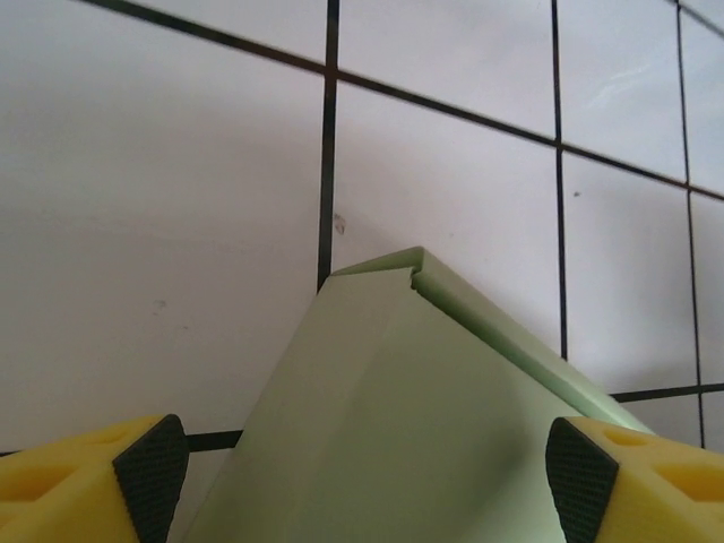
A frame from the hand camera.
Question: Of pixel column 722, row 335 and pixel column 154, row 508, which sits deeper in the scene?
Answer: pixel column 722, row 335

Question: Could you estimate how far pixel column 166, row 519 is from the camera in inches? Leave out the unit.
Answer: 3.4

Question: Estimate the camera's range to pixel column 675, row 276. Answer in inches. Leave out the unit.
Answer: 8.3

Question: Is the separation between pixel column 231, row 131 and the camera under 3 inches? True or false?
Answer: false

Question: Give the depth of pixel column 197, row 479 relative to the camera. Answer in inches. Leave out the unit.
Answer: 4.0

